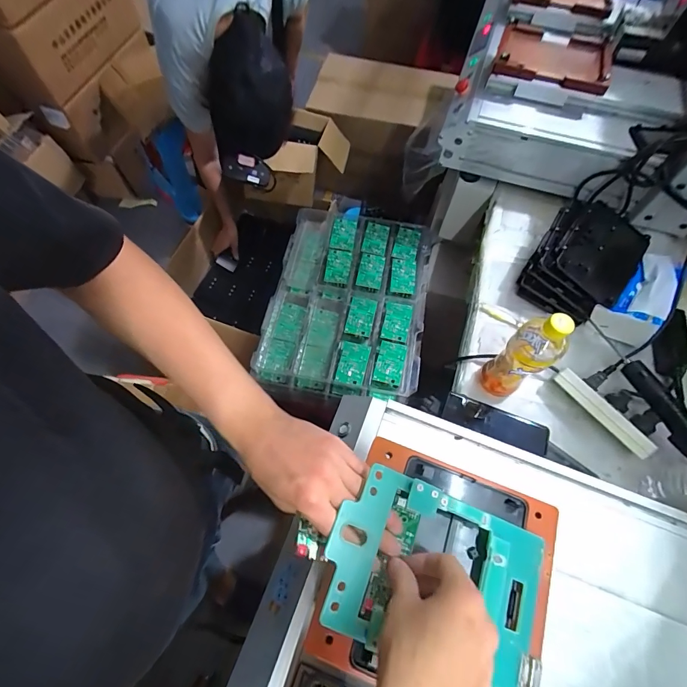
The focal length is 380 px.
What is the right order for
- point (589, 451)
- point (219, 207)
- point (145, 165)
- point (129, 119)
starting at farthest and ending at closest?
point (145, 165) → point (129, 119) → point (219, 207) → point (589, 451)

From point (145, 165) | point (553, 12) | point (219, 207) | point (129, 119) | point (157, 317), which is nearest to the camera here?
point (157, 317)

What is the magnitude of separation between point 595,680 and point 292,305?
791 mm

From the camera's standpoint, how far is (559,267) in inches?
25.69

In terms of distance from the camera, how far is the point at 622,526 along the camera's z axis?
45.1 cm

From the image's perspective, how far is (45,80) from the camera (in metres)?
1.232

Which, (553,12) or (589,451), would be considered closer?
(589,451)

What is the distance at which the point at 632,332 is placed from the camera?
0.673m

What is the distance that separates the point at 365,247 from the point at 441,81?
114.2 cm

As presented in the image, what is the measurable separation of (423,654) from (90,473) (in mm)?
254

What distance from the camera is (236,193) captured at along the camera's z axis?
1.167 meters

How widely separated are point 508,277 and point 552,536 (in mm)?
512

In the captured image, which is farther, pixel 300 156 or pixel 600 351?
pixel 300 156

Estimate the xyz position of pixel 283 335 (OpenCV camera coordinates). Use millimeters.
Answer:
(-143, -20, 901)

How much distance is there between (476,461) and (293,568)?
0.252m

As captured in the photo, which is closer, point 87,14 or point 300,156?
point 300,156

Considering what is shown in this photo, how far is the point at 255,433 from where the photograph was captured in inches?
14.23

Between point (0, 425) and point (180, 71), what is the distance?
904 millimetres

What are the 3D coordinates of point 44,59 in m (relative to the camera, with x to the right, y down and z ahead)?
(-0.976, -0.926, 1.207)

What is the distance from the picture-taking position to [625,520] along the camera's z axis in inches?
17.83

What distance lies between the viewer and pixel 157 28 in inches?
31.88

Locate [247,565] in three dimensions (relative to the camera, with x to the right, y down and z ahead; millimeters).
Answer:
(-295, 683, 1172)

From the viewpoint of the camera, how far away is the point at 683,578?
0.431 m
